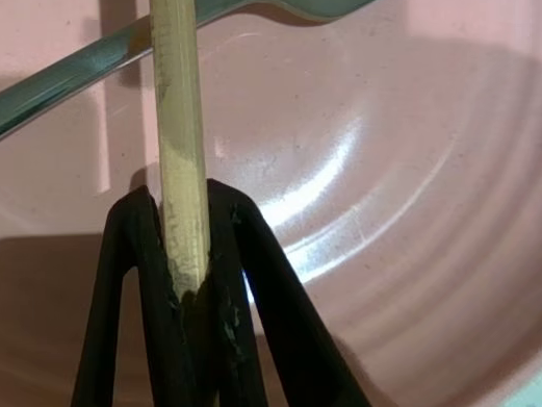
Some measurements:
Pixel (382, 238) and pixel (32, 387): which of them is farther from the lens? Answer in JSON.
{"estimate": "pixel (382, 238)"}
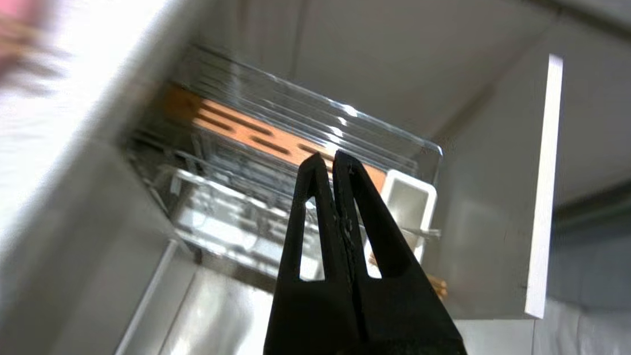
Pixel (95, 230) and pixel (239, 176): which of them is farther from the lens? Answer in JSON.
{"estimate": "pixel (239, 176)"}
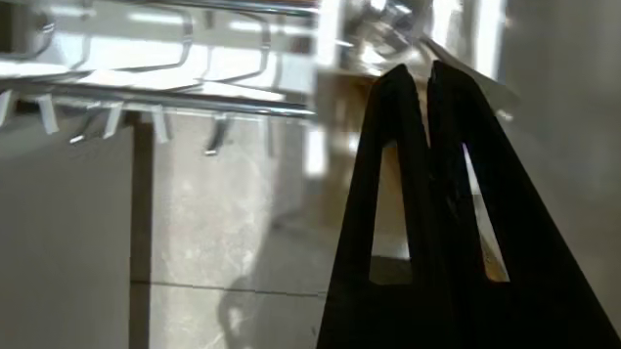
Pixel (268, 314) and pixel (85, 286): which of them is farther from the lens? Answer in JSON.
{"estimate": "pixel (268, 314)"}
